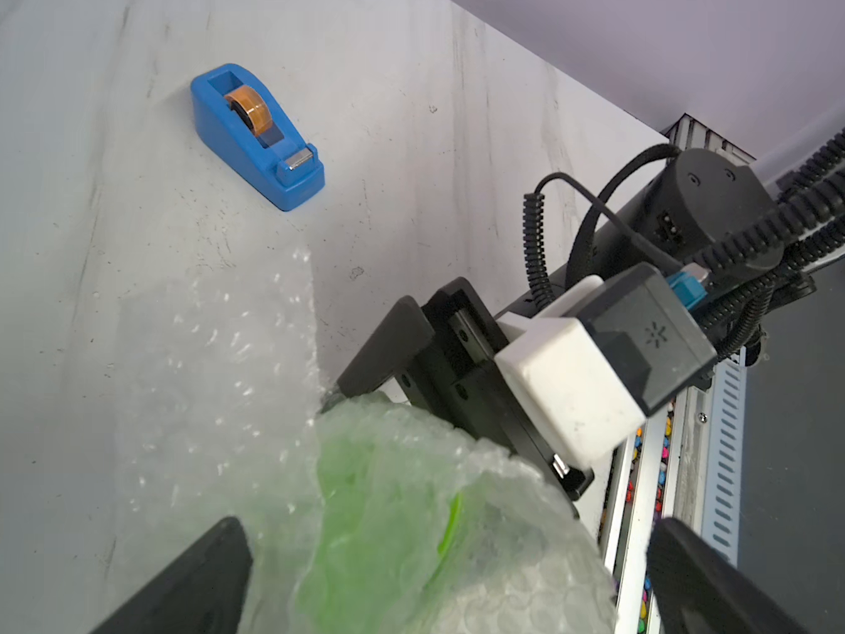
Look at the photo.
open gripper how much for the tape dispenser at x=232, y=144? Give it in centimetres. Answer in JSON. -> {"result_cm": 6.5}
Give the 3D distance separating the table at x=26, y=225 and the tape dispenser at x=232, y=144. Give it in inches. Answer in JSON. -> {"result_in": 6.0}
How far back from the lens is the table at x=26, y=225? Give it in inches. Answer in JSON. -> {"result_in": 12.2}
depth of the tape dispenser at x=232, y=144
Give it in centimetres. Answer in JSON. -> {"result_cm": 35.4}
